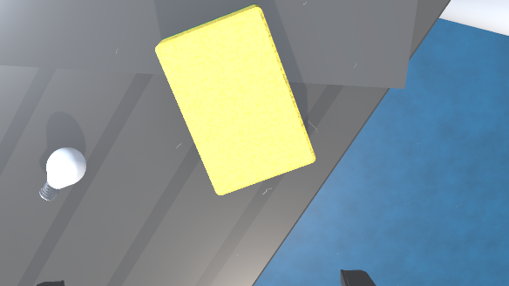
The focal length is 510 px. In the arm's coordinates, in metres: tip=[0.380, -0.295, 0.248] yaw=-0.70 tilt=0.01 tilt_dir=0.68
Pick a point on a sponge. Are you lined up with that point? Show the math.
Sponge: pixel (236, 99)
Where the gripper would land: (218, 111)
Gap right in the picture: about 0.011 m
Gap up in the picture: about 0.007 m
Picture right, in the arm's axes = (cos(yaw), sin(yaw)) = (cos(-0.70), sin(-0.70)) = (0.765, -0.644)
Picture up, in the arm's axes = (-sin(yaw), cos(yaw)) = (0.644, 0.765)
Move = gap right * picture right + gap up * picture up = 0.011 * (0.765, -0.644) + 0.007 * (0.644, 0.765) = (0.013, -0.002) m
New position = tip + move = (0.380, -0.295) + (0.013, -0.002) = (0.393, -0.297) m
Distance to move = sqrt(0.013^2 + (-0.002)^2) = 0.013 m
Lined up (within 0.02 m)? 0.013 < 0.02, so yes
